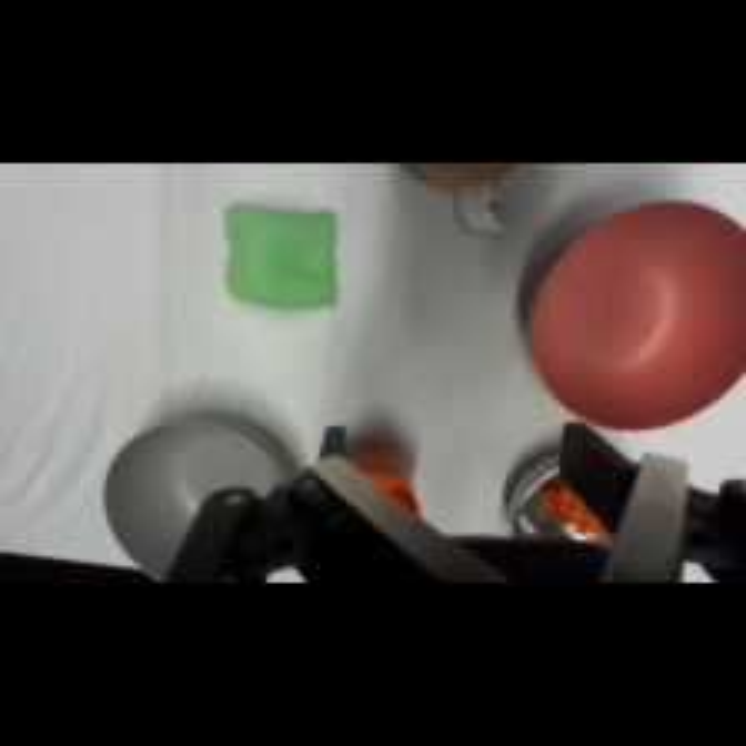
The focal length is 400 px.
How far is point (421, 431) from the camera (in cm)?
39.4
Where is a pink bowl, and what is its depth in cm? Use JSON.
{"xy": [641, 324], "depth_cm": 35.4}
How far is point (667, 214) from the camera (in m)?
0.29
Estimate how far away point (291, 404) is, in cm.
39.2
